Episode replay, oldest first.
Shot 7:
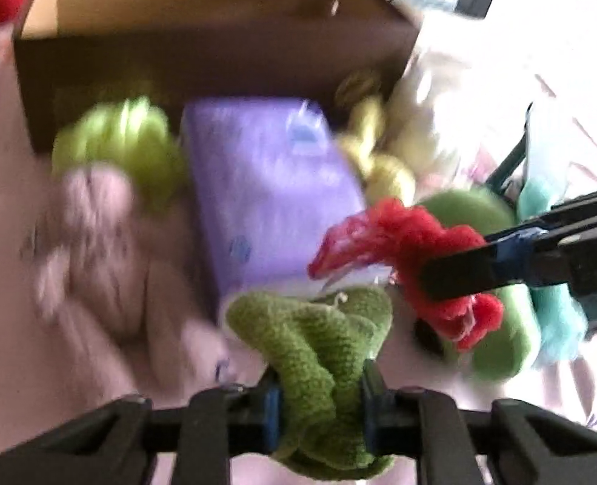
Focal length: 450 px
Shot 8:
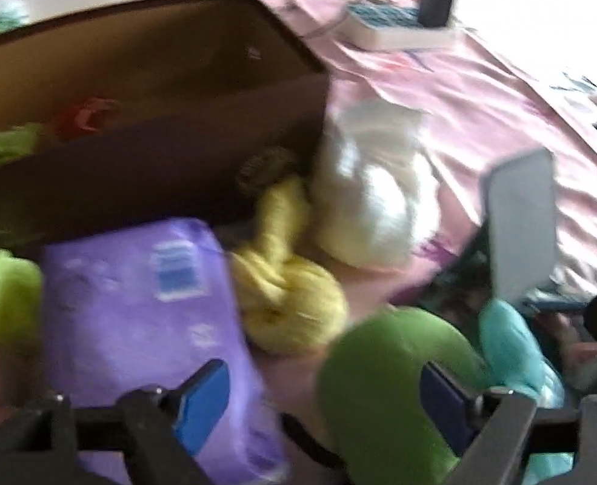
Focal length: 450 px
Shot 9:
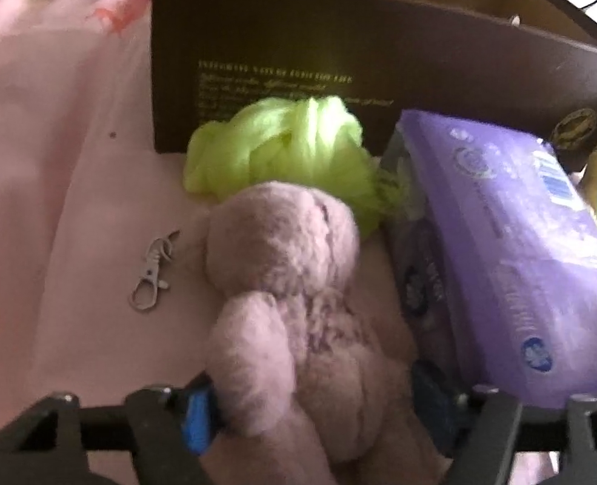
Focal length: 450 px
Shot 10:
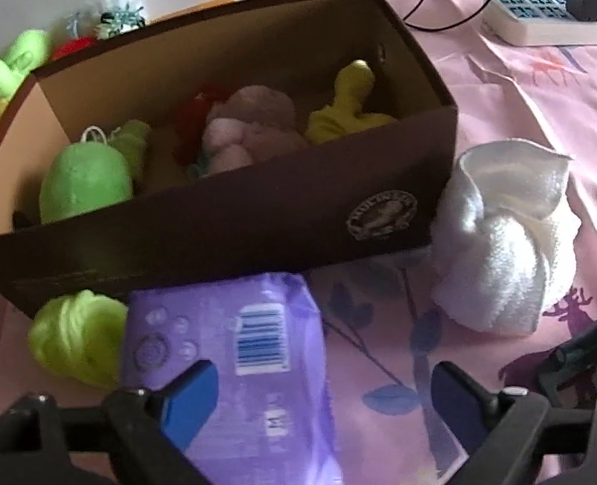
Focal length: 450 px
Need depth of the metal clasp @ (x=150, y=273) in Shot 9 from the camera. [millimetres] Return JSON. {"result_mm": 191}
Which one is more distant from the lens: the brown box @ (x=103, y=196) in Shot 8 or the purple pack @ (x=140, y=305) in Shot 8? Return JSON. {"result": "brown box"}
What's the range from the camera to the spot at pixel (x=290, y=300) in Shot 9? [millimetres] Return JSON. {"result_mm": 130}
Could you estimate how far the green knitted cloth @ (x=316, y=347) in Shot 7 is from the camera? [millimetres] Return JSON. {"result_mm": 125}
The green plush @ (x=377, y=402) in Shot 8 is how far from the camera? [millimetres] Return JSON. {"result_mm": 178}
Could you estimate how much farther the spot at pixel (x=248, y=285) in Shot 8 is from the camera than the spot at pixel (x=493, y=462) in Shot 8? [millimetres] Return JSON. {"result_mm": 179}
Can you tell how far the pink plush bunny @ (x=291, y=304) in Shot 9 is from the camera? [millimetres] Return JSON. {"result_mm": 130}
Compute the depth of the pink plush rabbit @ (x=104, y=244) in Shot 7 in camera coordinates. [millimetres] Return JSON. {"result_mm": 233}
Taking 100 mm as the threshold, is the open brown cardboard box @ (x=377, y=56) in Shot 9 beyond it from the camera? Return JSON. {"result": true}
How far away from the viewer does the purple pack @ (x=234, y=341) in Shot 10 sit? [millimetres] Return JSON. {"result_mm": 206}
